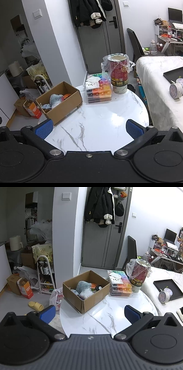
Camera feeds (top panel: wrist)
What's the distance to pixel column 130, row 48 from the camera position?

185.0 cm

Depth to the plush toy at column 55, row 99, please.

56.2 cm

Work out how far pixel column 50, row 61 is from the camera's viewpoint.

114.4 cm

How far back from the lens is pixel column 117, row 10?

144.5 cm

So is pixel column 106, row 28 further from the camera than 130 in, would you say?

no

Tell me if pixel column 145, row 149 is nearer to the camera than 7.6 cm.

yes

